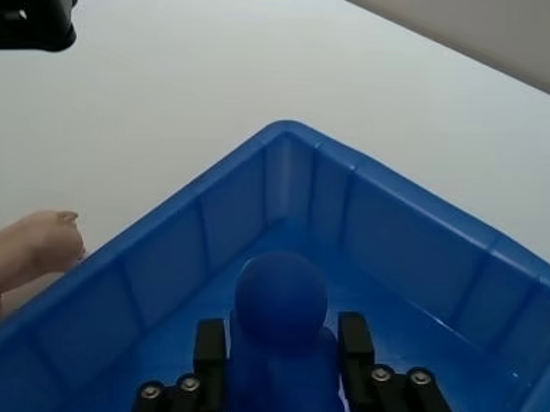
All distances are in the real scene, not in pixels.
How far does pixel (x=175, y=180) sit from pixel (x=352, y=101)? approx. 0.150 m
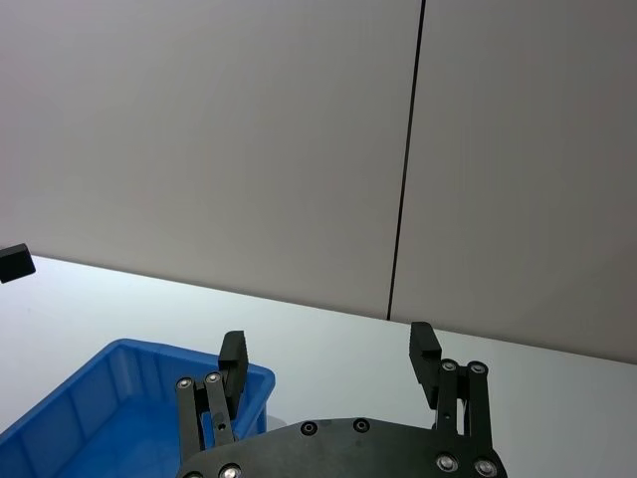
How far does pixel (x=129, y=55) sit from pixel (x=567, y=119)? approx. 0.567 m
